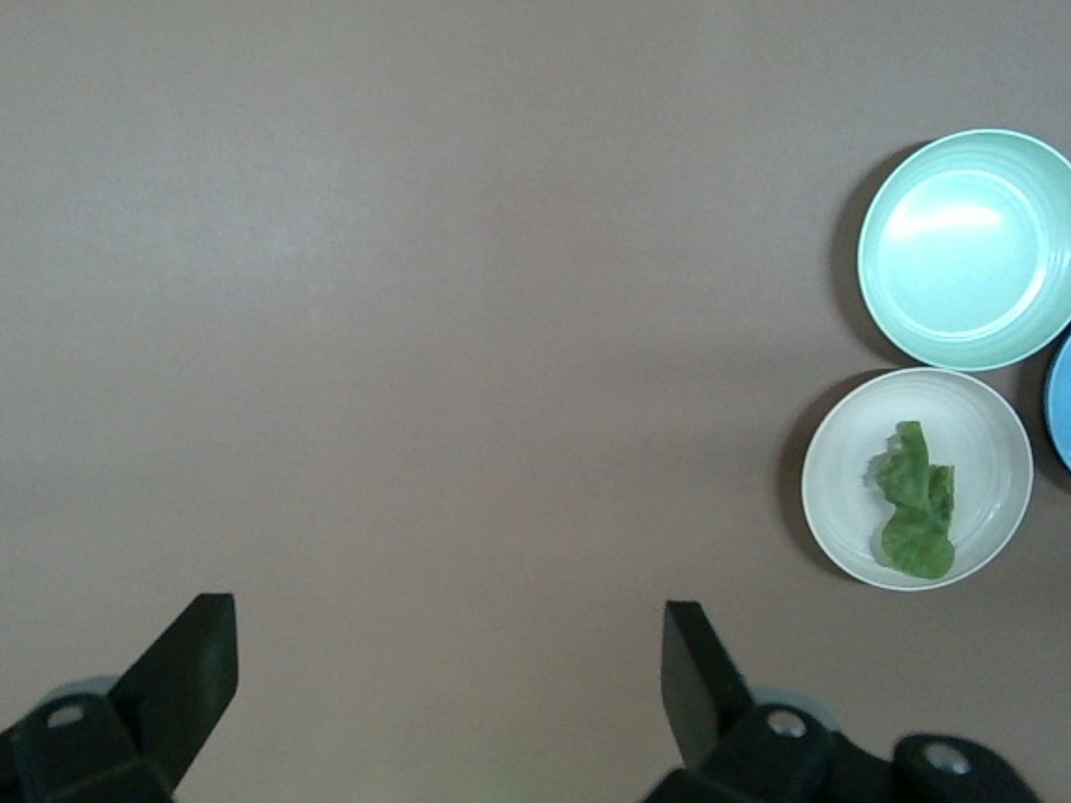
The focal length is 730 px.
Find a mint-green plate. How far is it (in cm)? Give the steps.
Position in the image: (974, 233)
Edges: (973, 131), (973, 369)
Size in the image = 369 − 131 = 238 px
True size ≈ 19.6 cm
Depth = focal length × true size ÷ size in the image = 730 × 19.6 ÷ 238 = 60.1 cm
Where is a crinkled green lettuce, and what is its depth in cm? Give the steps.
Position in the image: (916, 545)
Edges: (915, 422), (915, 575)
Size in the image = 575 − 422 = 153 px
True size ≈ 13.6 cm
Depth = focal length × true size ÷ size in the image = 730 × 13.6 ÷ 153 = 64.9 cm
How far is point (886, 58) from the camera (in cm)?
59.8
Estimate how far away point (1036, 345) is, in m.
0.602
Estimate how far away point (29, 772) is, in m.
0.095
